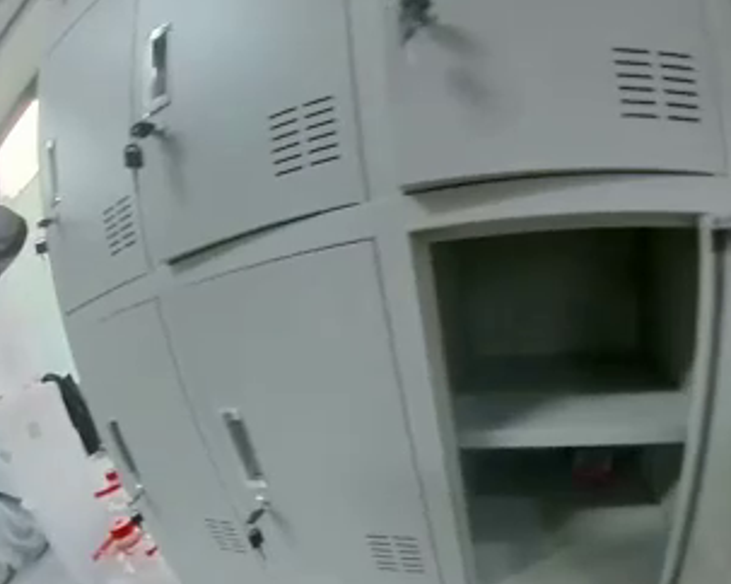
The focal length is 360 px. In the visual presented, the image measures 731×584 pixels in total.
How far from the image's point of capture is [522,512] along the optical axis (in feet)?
1.535

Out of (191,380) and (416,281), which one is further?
(191,380)

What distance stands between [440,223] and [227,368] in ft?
0.915

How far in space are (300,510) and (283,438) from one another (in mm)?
103

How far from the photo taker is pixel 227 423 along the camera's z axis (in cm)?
43.2

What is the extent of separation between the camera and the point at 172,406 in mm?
474

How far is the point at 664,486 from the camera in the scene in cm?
35.5

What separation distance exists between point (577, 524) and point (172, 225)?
2.182ft

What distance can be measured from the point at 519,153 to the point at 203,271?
330mm

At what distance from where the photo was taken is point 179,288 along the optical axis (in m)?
0.435

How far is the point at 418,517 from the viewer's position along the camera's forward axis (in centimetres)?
34.1

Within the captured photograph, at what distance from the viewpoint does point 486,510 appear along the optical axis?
500 mm

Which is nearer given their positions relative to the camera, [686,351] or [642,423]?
[642,423]

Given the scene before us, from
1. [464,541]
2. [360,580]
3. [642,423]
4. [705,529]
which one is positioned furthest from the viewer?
[360,580]

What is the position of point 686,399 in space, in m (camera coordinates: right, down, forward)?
(0.382, 0.105, 0.315)

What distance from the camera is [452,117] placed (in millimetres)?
286

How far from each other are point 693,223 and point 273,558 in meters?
0.643

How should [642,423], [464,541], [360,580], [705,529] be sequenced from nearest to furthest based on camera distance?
[705,529]
[642,423]
[464,541]
[360,580]

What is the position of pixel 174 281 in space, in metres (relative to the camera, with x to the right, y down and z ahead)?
(-0.220, -0.021, 0.437)

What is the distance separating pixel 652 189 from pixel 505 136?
120mm

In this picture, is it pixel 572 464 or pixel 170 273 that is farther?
pixel 572 464

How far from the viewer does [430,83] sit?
29.1cm

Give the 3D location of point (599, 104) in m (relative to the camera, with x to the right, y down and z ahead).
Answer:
(0.161, -0.155, 0.243)
